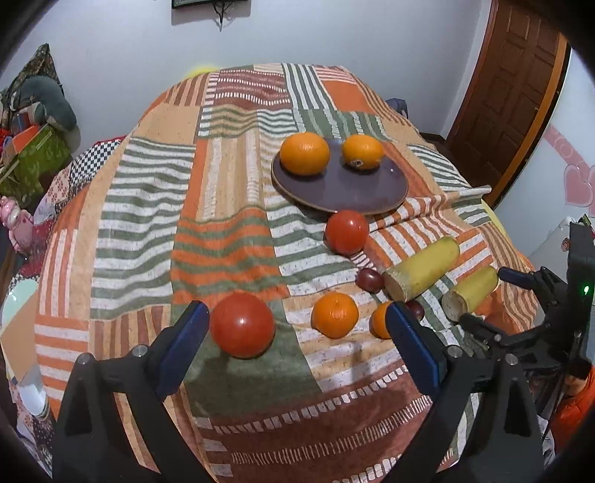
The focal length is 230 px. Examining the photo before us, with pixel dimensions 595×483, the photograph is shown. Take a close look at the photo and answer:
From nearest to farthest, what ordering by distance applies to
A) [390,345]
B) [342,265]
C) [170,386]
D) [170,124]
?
[170,386] → [390,345] → [342,265] → [170,124]

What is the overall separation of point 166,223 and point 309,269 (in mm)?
174

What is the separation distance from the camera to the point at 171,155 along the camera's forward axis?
1.024 ft

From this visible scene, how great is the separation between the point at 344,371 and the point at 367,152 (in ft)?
0.91

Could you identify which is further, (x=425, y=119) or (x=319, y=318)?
(x=425, y=119)

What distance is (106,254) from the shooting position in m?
0.20

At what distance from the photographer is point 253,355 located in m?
0.15

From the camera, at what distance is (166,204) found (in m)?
0.26

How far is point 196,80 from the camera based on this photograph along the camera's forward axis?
16.04 inches

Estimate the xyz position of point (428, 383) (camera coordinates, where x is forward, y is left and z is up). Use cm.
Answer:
(6.0, -4.7, -5.2)

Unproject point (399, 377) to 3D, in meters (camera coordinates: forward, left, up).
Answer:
(0.146, -0.082, -0.111)

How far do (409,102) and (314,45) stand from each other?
0.96 m

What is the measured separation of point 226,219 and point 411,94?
1906mm

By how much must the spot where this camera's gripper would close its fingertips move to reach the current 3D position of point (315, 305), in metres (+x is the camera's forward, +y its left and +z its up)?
(0.049, -0.014, -0.019)

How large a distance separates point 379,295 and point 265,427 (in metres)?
0.15

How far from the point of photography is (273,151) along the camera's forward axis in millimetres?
353

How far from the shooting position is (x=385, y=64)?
3.793 feet

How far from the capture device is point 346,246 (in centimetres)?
22.6

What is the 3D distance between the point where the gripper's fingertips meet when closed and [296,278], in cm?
8.4

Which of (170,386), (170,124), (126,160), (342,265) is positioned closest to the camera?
(170,386)

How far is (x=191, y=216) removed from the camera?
25.7 centimetres

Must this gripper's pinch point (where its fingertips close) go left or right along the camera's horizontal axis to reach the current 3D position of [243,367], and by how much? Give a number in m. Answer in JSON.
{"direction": "left", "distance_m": 0.042}

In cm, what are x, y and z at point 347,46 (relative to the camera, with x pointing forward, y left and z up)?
(101.4, -30.4, 120.3)

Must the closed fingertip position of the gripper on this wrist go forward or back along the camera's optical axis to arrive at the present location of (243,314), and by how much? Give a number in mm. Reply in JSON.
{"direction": "forward", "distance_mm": 20}

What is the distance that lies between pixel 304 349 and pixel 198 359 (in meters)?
0.09

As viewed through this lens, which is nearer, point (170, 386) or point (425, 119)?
point (170, 386)

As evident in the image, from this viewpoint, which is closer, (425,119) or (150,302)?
(150,302)
